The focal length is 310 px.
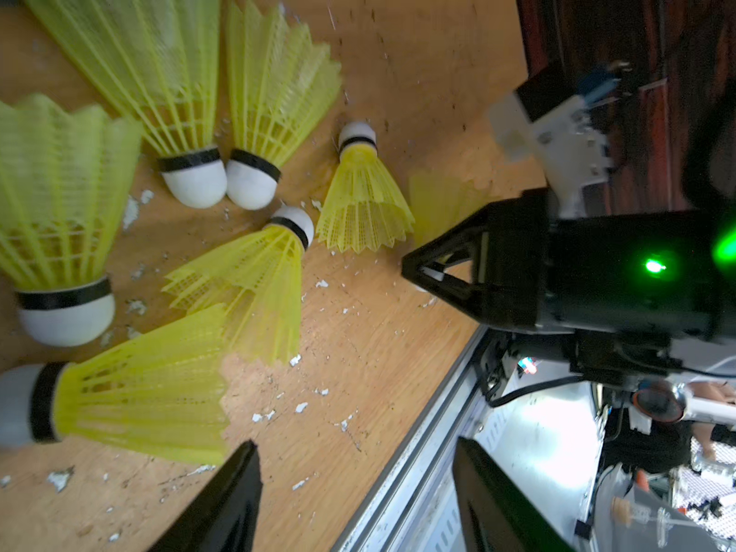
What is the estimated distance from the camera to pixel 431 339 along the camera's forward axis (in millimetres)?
308

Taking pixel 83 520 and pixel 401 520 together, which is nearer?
pixel 83 520

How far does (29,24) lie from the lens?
111 millimetres

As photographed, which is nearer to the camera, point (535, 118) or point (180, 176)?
point (180, 176)

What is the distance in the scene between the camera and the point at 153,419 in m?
0.118

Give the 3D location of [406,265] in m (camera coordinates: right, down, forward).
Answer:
(0.029, -0.007, 0.237)

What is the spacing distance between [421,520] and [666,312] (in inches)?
10.03

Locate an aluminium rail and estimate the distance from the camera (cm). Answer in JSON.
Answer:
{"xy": [416, 454], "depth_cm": 28.6}

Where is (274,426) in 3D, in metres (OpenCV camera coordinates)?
(-0.057, 0.086, 0.186)

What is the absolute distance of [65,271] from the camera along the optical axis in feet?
0.327

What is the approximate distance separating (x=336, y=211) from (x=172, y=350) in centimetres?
12.0

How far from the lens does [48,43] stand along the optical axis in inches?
4.53

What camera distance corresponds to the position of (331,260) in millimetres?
219

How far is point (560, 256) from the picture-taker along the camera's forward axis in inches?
6.72

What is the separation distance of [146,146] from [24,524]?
151 mm

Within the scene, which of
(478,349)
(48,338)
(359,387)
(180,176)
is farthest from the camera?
(478,349)

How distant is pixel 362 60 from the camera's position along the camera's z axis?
243 mm

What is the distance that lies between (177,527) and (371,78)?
27.5 centimetres
